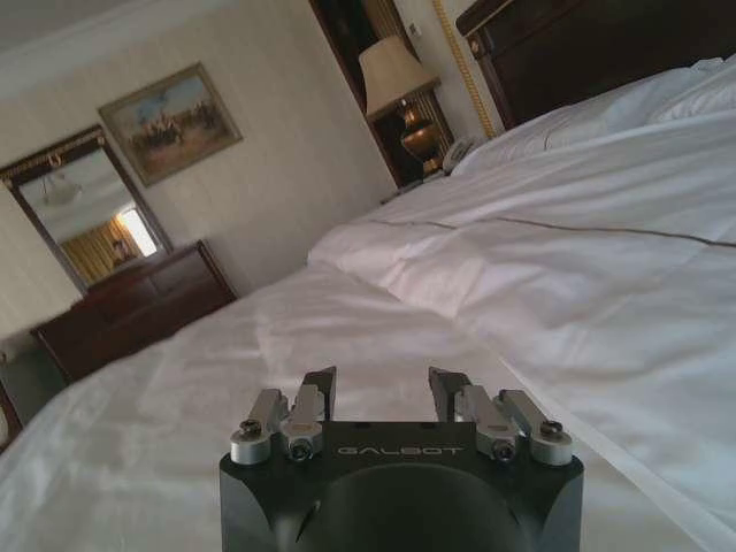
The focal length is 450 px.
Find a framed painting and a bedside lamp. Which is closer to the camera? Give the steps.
Framed painting: at (170, 109), depth: about 328.7 cm
Bedside lamp: at (397, 75), depth: about 227.9 cm
Depths: 227.9 < 328.7
Closer: bedside lamp
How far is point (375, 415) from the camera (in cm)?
49.2
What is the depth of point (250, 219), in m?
3.526
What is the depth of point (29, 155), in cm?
303.2
